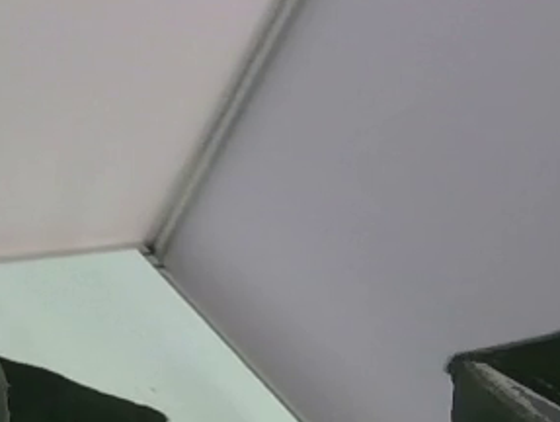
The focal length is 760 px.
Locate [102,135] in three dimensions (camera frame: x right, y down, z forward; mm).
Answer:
(-223, -93, 956)

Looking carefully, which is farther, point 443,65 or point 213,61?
point 213,61

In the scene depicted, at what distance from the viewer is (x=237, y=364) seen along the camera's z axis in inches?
40.18

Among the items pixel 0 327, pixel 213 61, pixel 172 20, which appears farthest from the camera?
pixel 213 61

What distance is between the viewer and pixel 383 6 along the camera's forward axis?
978 mm

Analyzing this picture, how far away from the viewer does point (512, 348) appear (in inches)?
18.95

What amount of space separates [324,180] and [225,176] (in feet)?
0.547

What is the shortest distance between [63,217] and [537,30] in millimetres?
614

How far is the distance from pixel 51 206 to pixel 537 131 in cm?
58.9

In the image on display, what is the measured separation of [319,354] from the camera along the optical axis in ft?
3.354

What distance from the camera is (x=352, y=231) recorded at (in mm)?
1000

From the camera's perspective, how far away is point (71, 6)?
805 mm

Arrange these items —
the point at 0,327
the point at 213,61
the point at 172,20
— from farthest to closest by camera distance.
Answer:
1. the point at 213,61
2. the point at 172,20
3. the point at 0,327

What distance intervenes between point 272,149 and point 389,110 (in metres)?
0.180

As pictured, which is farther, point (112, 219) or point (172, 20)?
point (112, 219)

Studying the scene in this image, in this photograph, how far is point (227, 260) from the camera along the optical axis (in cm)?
111.2

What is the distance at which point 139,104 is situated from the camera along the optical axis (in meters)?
0.970

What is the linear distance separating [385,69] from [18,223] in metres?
0.495

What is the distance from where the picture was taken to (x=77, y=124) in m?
0.912

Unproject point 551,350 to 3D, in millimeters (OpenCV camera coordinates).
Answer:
(166, 86, 470)

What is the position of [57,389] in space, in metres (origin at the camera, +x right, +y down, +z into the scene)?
(-0.237, 0.189, 0.784)

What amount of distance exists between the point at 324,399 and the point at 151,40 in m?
0.511

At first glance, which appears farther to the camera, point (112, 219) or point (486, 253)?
point (112, 219)
